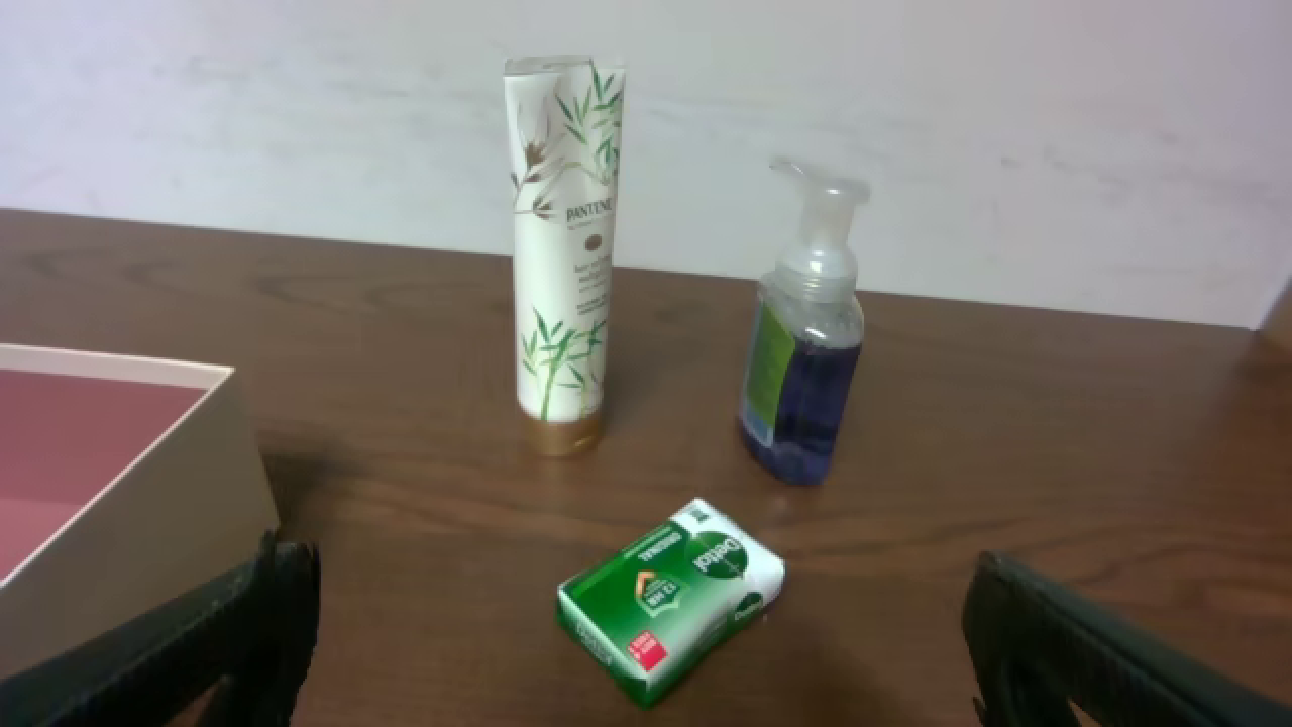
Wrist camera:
Operator: Actual length of the white tube at (562, 241), please. In cm, please. Number only.
Robot: 21.0
Operator: Please estimate the real-world length of the green soap box at (671, 594), taking its longest visible dimension. In cm, please. Number only.
Robot: 8.6
Operator: To pick up the white tube at (562, 241), how wide is it across, in cm? Number only.
Robot: 5.1
Operator: Confirm or deny: the green soap box at (671, 594) is wider than 2.6 cm. Reply YES or NO.
Robot: YES
Operator: What is the distance between the pump bottle at (802, 364) and the white tube at (562, 241), measured point to point, in cm? Number only.
Robot: 13.6
